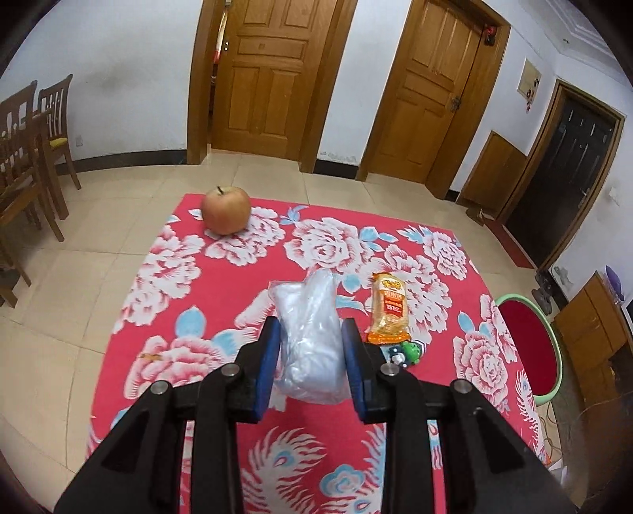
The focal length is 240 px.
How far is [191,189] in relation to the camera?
4.435 feet

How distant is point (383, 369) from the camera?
76mm

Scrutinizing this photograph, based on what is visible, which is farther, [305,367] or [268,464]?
[268,464]

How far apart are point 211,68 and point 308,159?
1.061 metres

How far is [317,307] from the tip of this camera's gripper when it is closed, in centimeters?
1.7

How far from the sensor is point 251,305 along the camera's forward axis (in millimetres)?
254

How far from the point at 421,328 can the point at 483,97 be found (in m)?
2.272

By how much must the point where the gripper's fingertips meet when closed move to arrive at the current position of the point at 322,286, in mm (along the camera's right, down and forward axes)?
(5, -22, 0)

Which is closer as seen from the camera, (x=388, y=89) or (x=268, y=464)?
(x=268, y=464)

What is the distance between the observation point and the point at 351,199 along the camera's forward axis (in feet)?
5.379

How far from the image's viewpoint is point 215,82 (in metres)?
1.426

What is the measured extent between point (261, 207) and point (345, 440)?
0.350m

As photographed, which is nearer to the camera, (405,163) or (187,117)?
(187,117)

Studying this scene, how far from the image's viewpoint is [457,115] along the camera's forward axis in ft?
5.478

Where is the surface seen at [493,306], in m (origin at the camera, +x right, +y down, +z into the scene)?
(0.318, 0.079, 0.337)

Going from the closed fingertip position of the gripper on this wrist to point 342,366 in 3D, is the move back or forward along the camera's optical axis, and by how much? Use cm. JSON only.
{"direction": "back", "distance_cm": 3.2}

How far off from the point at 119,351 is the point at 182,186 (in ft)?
4.830

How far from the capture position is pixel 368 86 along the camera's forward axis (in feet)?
4.397

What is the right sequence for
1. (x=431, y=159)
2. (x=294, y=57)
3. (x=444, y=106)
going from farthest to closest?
(x=431, y=159) → (x=444, y=106) → (x=294, y=57)

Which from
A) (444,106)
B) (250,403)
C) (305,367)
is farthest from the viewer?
(444,106)

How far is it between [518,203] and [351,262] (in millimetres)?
2982

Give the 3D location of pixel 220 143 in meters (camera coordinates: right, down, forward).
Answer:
(-0.791, -1.012, 1.800)

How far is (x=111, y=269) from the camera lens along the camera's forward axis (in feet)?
2.694

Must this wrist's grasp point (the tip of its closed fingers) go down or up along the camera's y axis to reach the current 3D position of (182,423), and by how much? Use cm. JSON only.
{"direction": "down", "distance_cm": 2.1}

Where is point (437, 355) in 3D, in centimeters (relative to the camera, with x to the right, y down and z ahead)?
(15.0, 11.3, 25.1)

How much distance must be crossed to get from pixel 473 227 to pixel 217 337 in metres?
2.325

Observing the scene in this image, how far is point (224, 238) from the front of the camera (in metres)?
0.319
